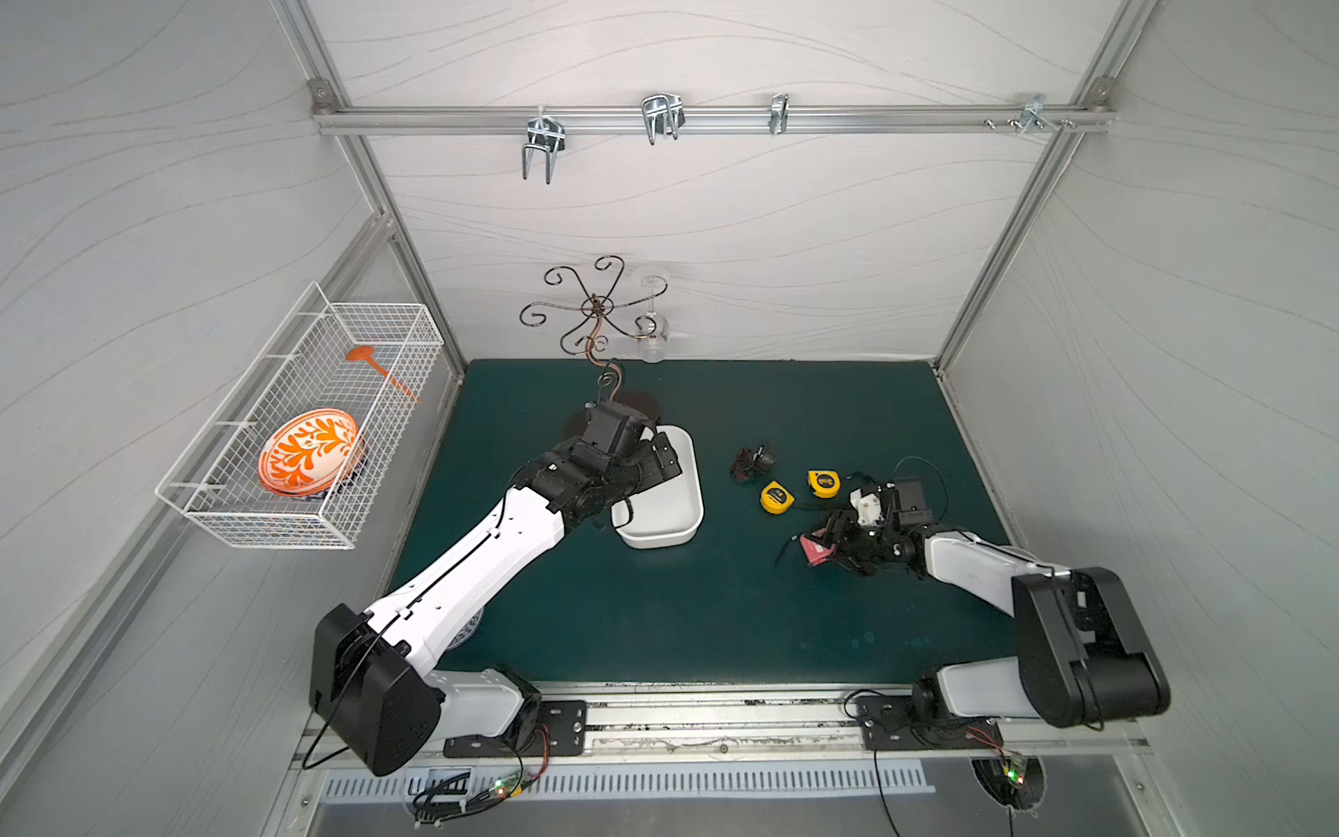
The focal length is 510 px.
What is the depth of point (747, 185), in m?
0.926
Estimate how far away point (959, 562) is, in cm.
60.6
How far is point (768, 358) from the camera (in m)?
1.270
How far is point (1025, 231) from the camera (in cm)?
98.1
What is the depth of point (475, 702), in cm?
54.9
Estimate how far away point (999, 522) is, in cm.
97.8
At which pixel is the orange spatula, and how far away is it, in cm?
(363, 353), 80.0 cm
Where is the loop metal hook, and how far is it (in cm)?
(667, 110), 77.3 cm
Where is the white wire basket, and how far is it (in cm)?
(300, 457), 64.4 cm
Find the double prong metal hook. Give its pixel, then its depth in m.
(545, 132), 0.795 m
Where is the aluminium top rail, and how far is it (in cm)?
(522, 119), 79.5 cm
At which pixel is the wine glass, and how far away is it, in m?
(654, 340), 0.981 m
